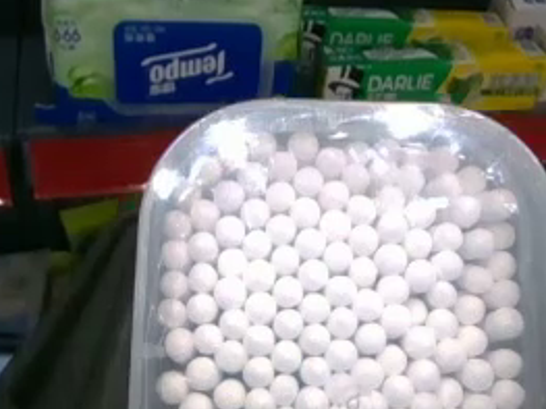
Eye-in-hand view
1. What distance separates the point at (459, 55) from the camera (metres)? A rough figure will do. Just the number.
0.52
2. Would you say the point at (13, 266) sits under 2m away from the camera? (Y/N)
Y
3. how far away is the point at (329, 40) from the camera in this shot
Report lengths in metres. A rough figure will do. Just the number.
0.53
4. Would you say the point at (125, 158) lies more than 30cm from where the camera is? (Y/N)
Y
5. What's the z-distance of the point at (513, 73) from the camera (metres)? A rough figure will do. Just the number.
0.53
